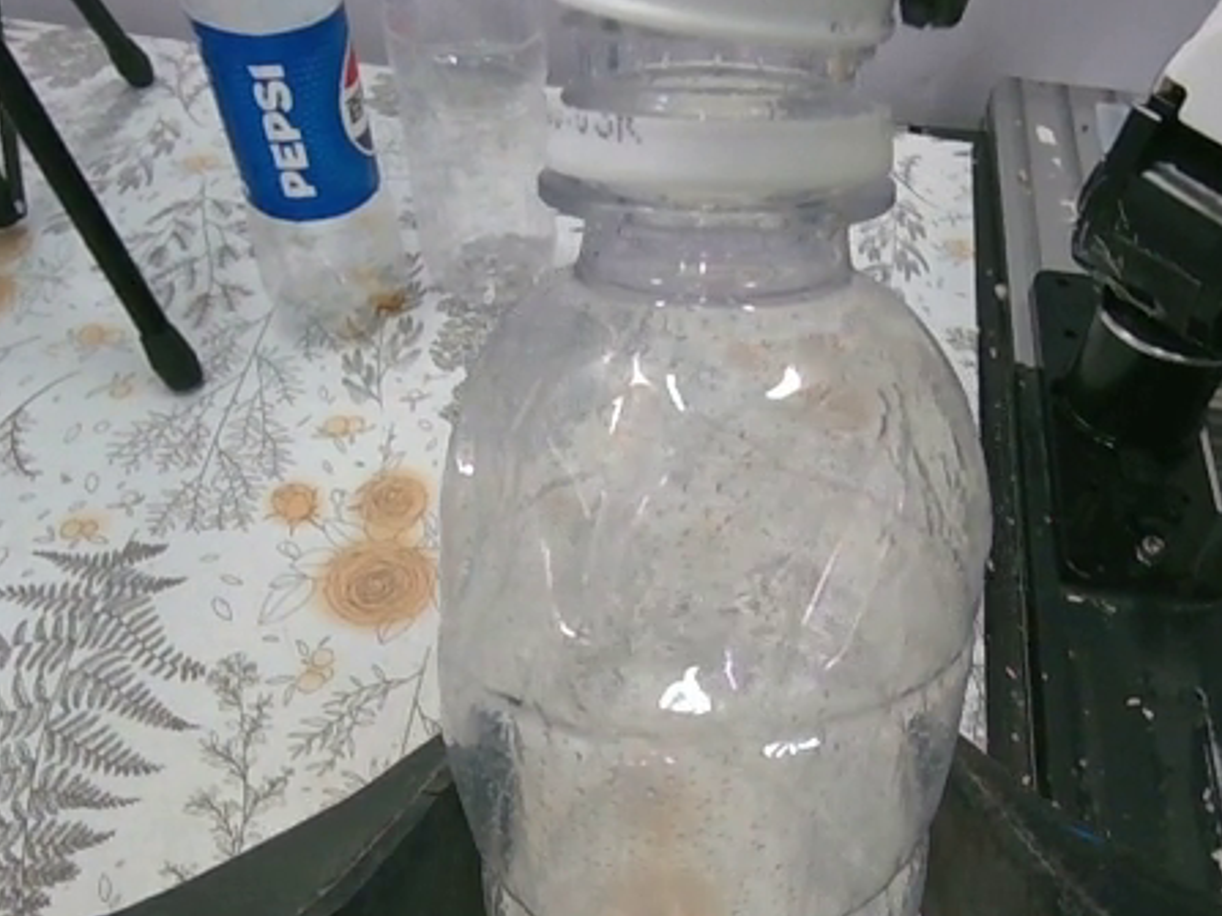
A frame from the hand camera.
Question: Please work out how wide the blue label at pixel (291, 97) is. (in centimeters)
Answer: The blue label at pixel (291, 97): about 5.1 cm.

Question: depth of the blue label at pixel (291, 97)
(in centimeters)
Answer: 39.4 cm or so.

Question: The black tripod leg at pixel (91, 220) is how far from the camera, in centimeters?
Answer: Depth: 41.7 cm.

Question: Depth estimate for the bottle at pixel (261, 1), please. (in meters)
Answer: About 0.371 m.

